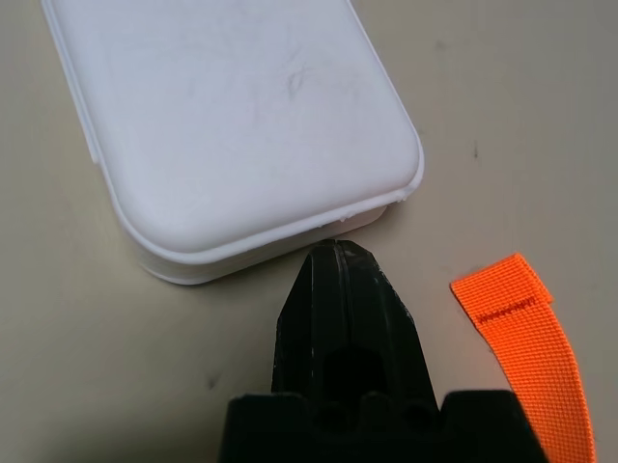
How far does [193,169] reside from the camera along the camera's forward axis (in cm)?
8.7

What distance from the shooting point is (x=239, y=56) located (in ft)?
0.321

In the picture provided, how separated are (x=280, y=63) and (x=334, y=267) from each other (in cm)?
5.5

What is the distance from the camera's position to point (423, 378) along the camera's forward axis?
0.072 metres

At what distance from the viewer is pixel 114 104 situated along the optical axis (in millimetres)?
90

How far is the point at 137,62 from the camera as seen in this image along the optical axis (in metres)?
0.094

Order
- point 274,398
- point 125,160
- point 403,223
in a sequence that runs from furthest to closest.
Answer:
point 403,223
point 125,160
point 274,398

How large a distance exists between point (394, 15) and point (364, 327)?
0.149 m

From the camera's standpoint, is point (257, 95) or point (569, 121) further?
point (569, 121)

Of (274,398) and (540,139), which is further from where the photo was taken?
(540,139)

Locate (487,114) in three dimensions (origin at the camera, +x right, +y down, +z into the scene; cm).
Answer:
(7.9, -5.1, 16.4)

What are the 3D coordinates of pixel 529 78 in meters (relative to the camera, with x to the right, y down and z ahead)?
(0.108, -0.073, 0.180)

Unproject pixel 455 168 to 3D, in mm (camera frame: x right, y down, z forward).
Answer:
(59, -25, 149)

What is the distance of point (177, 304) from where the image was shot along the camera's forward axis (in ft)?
0.340

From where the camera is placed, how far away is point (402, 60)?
0.161 meters

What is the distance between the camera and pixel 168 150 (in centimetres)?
8.8

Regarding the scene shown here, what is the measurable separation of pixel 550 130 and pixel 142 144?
0.567ft

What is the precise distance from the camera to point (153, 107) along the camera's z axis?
0.296ft

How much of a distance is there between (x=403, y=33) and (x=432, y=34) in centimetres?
1.6

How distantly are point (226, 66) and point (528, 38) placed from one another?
0.564ft

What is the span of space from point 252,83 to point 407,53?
0.319 ft

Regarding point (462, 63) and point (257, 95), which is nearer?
point (257, 95)

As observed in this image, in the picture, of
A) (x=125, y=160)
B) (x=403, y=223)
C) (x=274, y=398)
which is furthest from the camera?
(x=403, y=223)
